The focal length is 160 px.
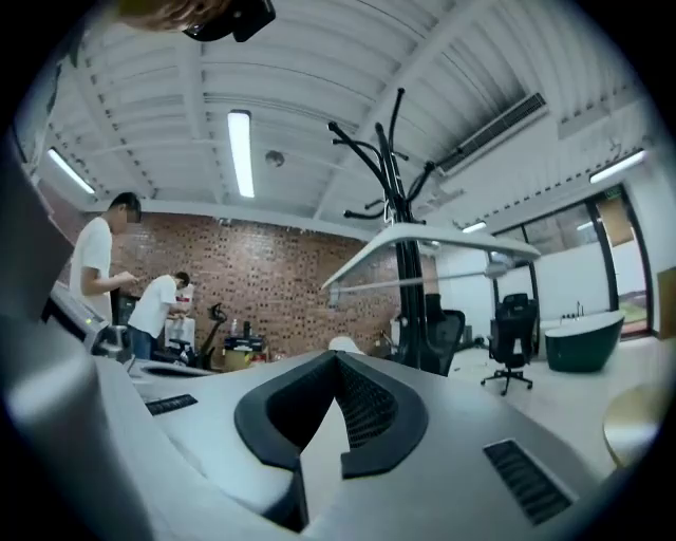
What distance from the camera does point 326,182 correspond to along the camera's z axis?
3404mm

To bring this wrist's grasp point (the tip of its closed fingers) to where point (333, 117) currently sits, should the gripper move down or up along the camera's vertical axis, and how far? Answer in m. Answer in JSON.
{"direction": "up", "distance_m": 2.357}

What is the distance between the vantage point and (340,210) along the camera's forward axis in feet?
14.436

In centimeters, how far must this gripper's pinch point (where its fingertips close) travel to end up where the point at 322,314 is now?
394.1

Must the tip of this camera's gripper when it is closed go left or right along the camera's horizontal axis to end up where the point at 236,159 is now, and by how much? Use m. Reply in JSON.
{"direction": "left", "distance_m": 1.483}

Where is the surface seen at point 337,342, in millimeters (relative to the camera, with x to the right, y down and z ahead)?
(71, 1845, 3555)

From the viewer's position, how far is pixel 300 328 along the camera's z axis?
357.1 cm

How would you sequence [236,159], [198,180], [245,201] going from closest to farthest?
1. [236,159]
2. [198,180]
3. [245,201]

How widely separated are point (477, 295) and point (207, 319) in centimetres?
801.1

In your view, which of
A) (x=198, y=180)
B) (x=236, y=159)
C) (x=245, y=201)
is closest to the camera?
(x=236, y=159)

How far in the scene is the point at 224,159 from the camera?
254.8cm

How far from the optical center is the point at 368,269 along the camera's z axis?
15.389 feet

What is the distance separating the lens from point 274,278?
3.602 m

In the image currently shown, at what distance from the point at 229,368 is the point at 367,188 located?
15.932 feet

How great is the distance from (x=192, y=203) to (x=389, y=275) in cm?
613.2

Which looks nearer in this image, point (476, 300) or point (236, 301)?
point (236, 301)

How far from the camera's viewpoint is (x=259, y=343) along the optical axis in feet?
8.445

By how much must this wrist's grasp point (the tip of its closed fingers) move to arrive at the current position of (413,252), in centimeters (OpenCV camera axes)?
(24.2, -9.3, 33.6)

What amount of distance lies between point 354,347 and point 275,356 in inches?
71.87

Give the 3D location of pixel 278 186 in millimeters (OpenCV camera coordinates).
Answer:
(-1345, -1893, 3472)

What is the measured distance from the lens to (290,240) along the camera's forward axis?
3.990m

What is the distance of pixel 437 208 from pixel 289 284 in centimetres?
426.6

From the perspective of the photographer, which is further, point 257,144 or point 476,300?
point 476,300

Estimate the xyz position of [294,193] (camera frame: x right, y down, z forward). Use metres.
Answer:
(-1.018, -1.808, 3.759)

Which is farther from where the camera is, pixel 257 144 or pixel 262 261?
pixel 262 261

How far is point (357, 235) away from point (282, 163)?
3.183 meters

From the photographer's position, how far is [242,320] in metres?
3.107
